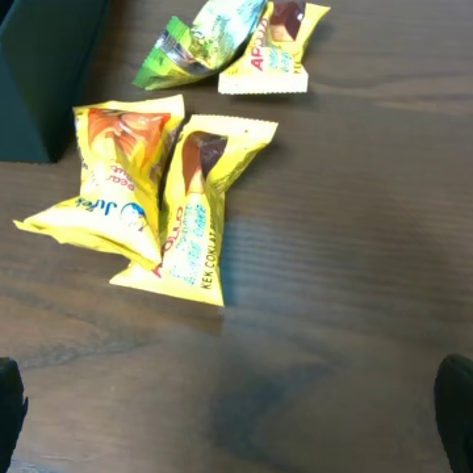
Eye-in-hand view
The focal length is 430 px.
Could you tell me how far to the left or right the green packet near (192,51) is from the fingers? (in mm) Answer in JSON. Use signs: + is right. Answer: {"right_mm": -19}
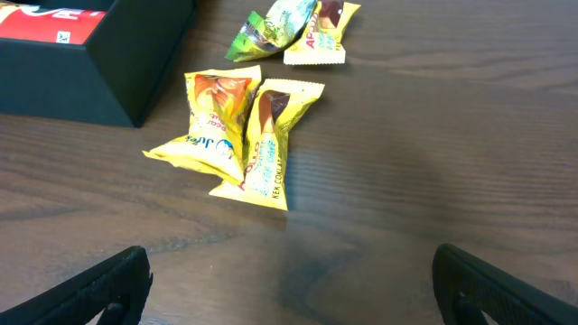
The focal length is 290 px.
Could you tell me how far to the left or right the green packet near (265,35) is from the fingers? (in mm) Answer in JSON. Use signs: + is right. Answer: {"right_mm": -19}
